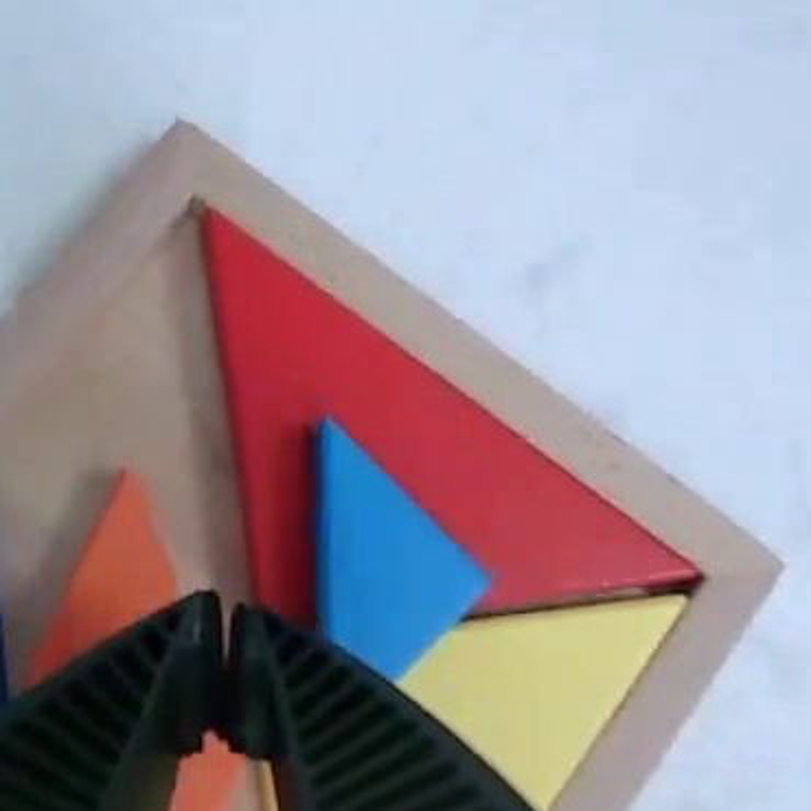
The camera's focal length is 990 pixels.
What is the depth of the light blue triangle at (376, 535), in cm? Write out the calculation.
True span ≈ 2.1 cm
Edge pixels: (316, 597), (413, 498)
Span in pixels = √((413 − 316)² + (597 − 498)²) = 139 px
Depth = focal length × true span / span in pixels = 990 × 2.1 / 139 = 15.0 cm
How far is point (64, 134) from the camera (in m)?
0.162
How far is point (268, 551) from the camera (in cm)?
14.9
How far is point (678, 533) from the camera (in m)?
0.155
